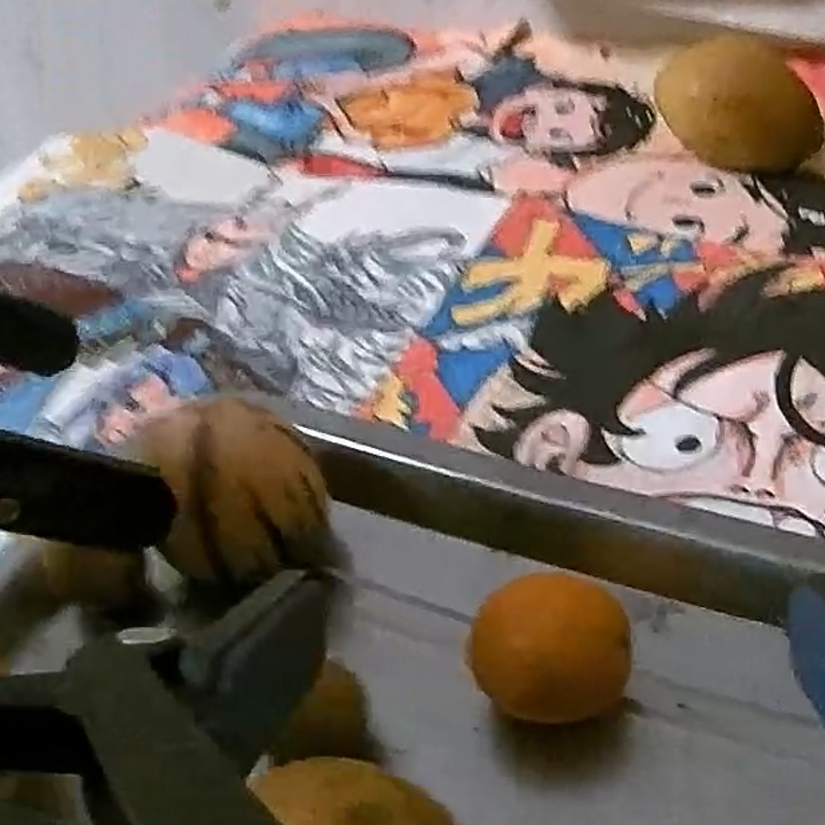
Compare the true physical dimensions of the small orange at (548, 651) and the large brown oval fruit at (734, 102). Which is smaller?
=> The small orange.
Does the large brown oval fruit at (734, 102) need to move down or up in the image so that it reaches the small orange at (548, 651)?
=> Down.
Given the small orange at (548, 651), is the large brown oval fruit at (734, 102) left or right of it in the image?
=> Right.
